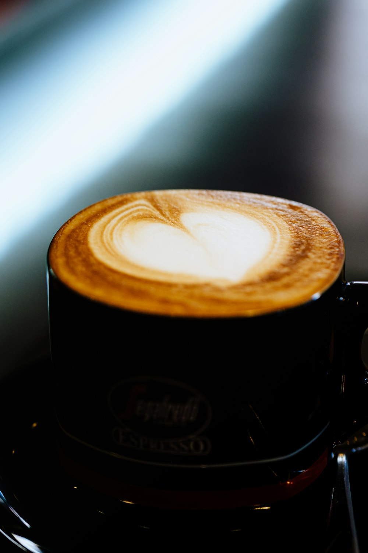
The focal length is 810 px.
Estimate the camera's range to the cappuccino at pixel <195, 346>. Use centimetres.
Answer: 21.8
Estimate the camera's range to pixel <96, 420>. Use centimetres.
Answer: 23.7
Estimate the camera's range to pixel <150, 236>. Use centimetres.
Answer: 26.8
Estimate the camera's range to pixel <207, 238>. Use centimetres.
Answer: 26.4
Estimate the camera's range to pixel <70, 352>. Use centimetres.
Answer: 23.7
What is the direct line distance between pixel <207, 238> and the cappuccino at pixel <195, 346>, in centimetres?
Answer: 5.5
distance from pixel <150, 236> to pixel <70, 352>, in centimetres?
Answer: 5.2
